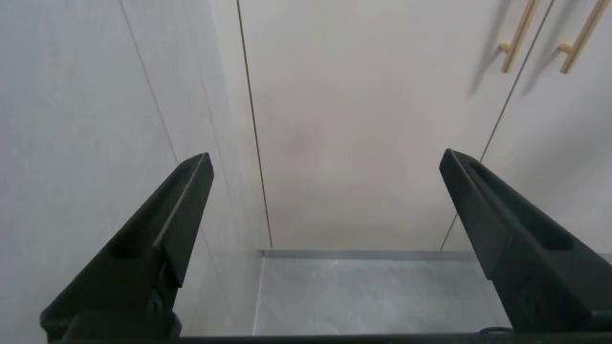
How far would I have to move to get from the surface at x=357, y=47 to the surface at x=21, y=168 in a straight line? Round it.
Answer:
0.39 meters
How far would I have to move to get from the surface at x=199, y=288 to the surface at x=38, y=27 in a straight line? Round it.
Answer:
0.31 meters
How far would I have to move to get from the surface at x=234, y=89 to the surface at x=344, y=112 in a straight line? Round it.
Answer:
0.17 meters
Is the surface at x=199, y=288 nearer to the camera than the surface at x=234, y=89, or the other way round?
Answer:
The surface at x=199, y=288
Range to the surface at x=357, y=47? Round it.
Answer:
0.43 meters
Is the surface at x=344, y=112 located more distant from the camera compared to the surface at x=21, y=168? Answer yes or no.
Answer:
Yes
